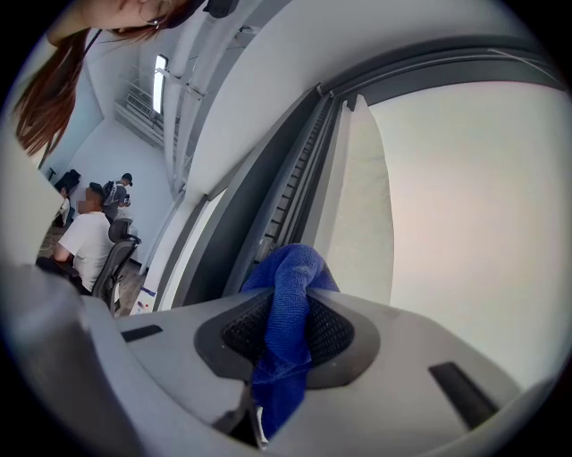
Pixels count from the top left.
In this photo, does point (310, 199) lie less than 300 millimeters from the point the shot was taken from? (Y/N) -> Y
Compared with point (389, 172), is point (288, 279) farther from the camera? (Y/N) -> N
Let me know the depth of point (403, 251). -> Close to 100 millimeters.
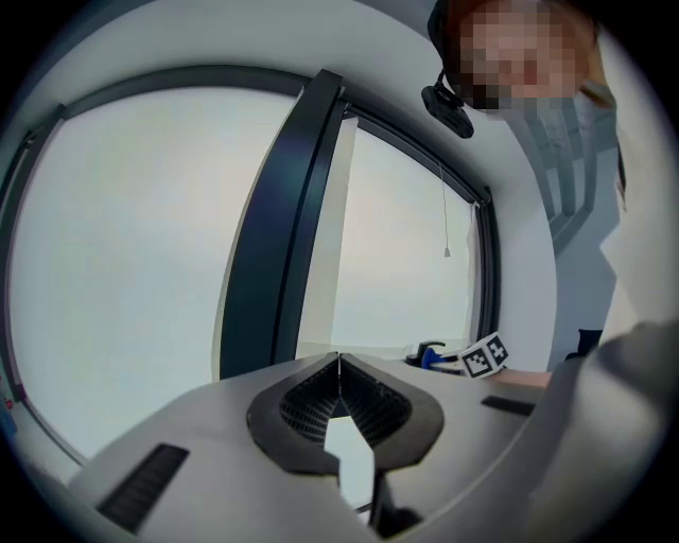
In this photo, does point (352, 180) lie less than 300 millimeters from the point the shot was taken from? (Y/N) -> N
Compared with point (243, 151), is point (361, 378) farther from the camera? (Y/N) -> N
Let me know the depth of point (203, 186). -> Close to 261 millimeters.
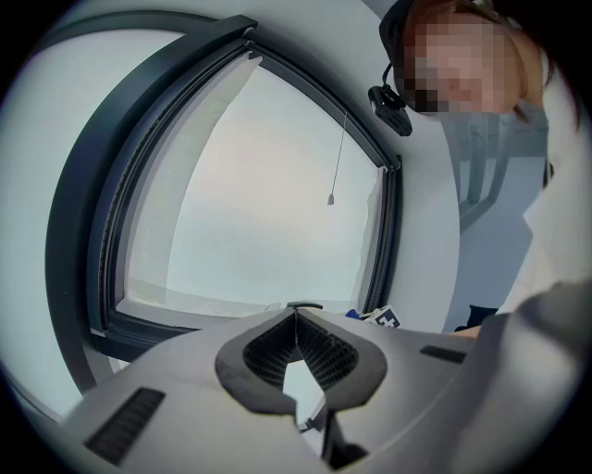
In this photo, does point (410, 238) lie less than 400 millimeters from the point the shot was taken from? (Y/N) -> N
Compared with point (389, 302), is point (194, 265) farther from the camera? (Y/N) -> N
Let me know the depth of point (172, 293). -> Close to 221 millimeters.
